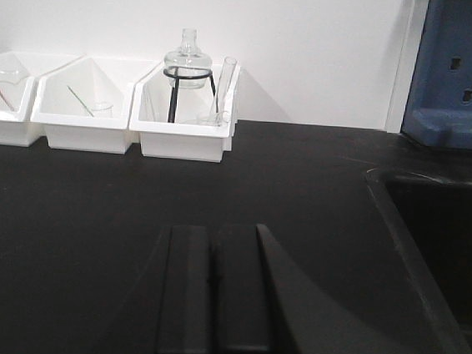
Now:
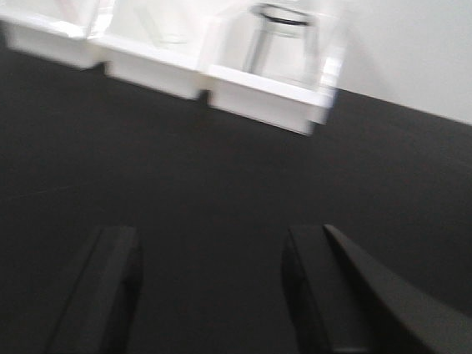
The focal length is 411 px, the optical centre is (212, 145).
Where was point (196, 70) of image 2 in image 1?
[123, 129]
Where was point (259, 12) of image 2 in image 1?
[168, 74]
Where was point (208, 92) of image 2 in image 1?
[138, 144]
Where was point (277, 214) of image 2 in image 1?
[202, 225]
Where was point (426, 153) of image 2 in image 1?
[319, 159]
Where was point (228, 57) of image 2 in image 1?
[149, 112]
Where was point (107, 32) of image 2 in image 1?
[41, 112]
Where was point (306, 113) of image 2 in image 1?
[216, 144]
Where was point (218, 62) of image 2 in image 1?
[140, 118]
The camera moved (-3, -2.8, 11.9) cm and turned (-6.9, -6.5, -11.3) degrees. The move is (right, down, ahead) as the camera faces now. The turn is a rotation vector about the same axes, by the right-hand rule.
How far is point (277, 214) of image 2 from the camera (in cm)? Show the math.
Match in image 1: (202, 225)
Lens distortion: small
Corrected for the turn = (202, 225) rotated by (6.9, 6.5, 11.3) degrees = (238, 176)
Parallax in x = 238 - 277 = -39 px
Pixels from centre = 238 - 212 = 26 px
Depth = (focal length * move right - pixels from centre * move ahead) / parallax = (411 * (-3) - 26 * 11.9) / (-39) = (-1233 - 309.4) / (-39) = -1542.4 / (-39) = 39.5 cm
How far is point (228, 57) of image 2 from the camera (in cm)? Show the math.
Match in image 1: (149, 112)
Lens distortion: small
Corrected for the turn = (149, 112) rotated by (6.9, 6.5, 11.3) degrees = (208, 55)
Parallax in x = 208 - 228 = -20 px
Pixels from centre = 208 - 212 = -4 px
Depth = (focal length * move right - pixels from centre * move ahead) / parallax = (411 * (-3) - (-4) * 11.9) / (-20) = (-1233 - (-47.6)) / (-20) = -1185.4 / (-20) = 59.3 cm
